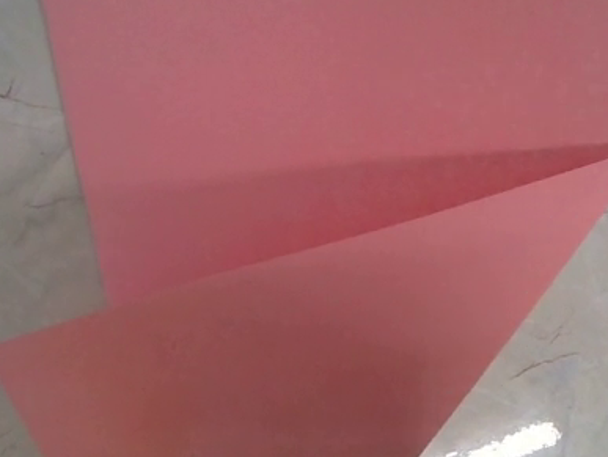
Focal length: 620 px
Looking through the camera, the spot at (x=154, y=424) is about 123 mm away.
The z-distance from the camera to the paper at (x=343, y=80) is 137 mm.
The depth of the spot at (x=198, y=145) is 131 mm.
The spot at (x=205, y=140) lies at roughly 131 mm from the camera.
